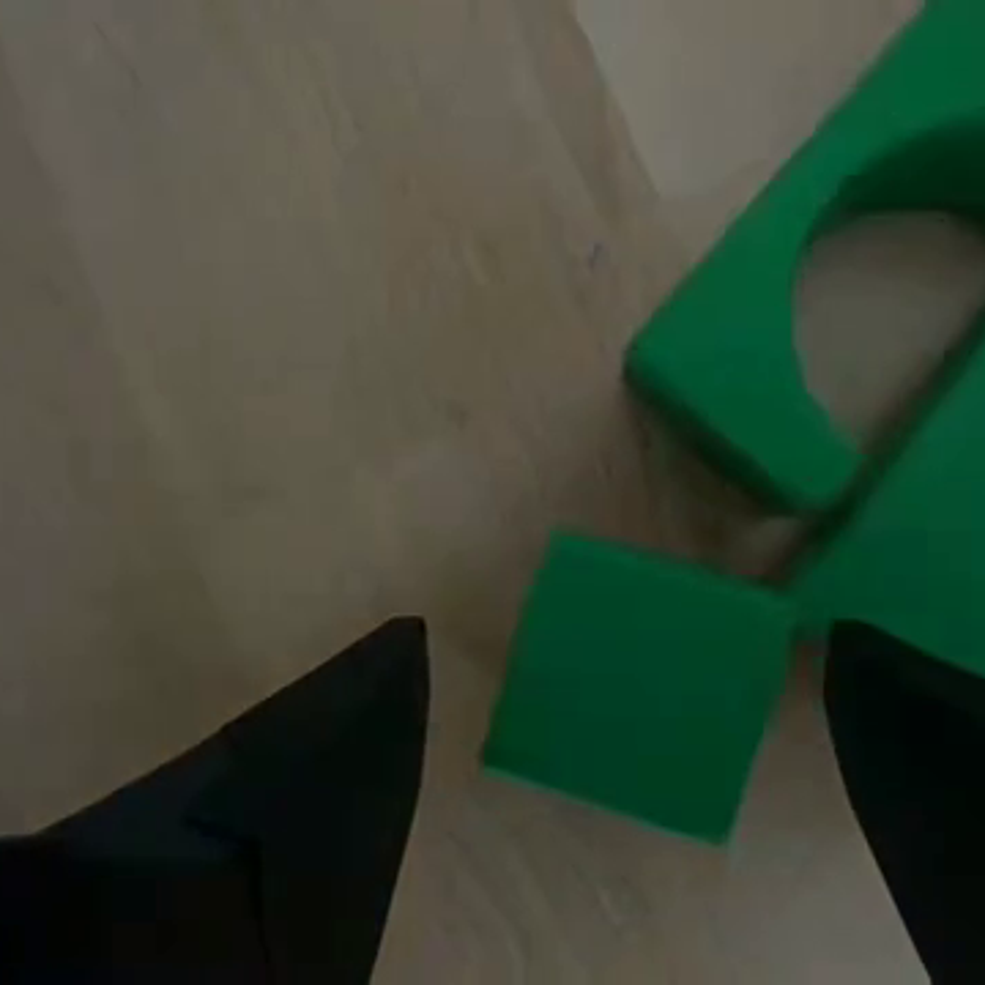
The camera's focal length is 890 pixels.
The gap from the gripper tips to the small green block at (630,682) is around 0.8 centimetres.
